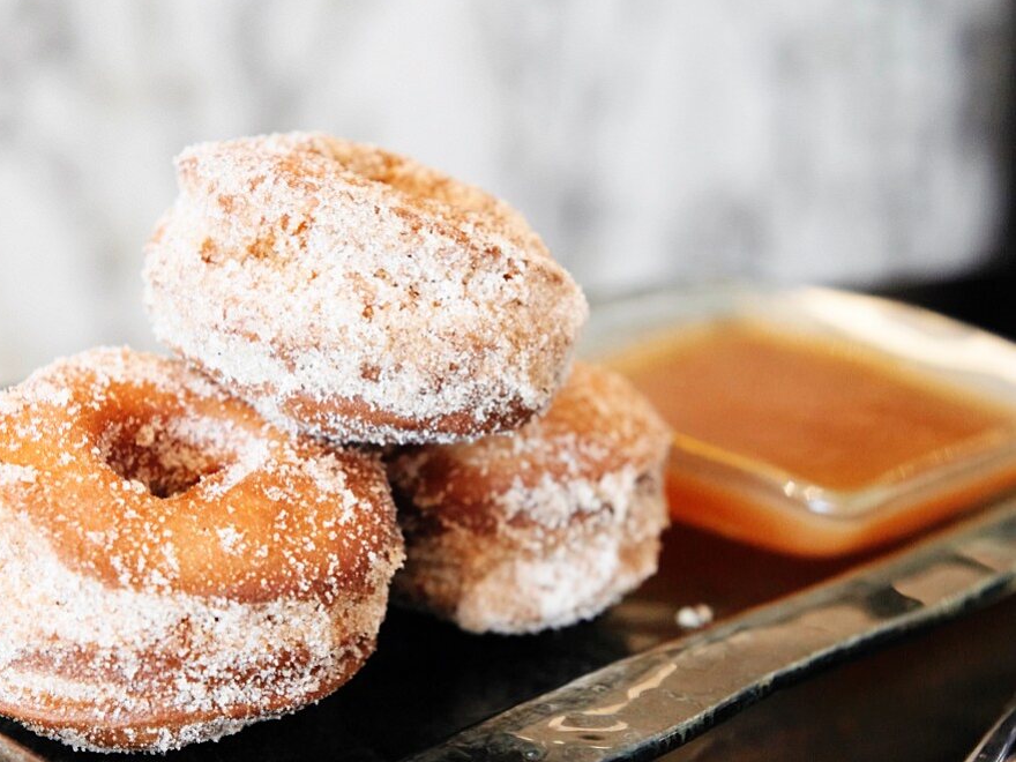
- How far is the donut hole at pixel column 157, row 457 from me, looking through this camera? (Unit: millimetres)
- 363 millimetres.
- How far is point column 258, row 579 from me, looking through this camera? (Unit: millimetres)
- 333 millimetres.
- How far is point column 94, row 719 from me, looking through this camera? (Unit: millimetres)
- 333 millimetres.
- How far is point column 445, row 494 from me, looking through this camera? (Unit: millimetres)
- 384 millimetres.
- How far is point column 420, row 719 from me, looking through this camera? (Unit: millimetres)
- 361 millimetres.
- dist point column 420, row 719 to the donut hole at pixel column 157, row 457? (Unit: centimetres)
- 5.8 centimetres.
